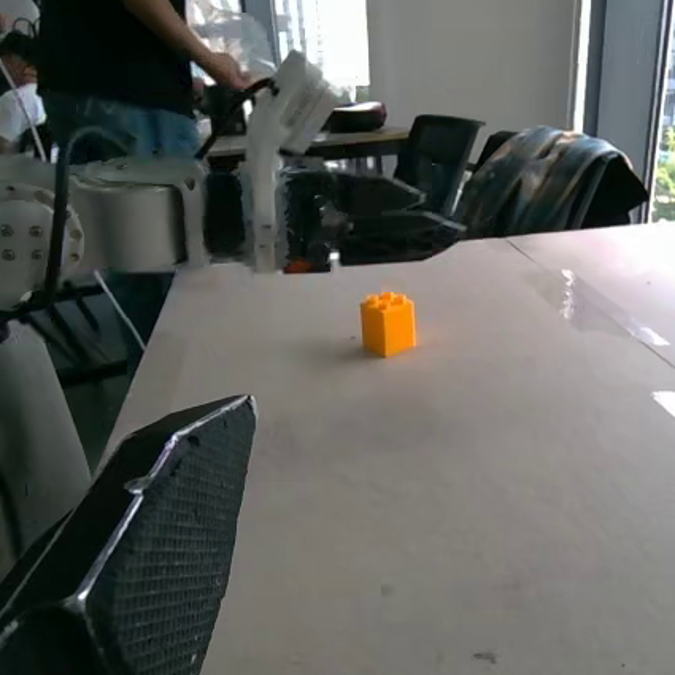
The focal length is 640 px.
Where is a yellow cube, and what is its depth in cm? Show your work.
Location: (386, 321)
Endpoints: (387, 292), (390, 355)
Apparent size = √((390 - 387)² + (355 - 292)²) = 63 px
True size ≈ 4.9 cm
Distance = focal length × true size / apparent size = 640 × 4.9 / 63 = 49.8 cm
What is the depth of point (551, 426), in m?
0.391
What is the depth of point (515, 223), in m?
0.990
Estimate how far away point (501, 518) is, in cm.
31.8
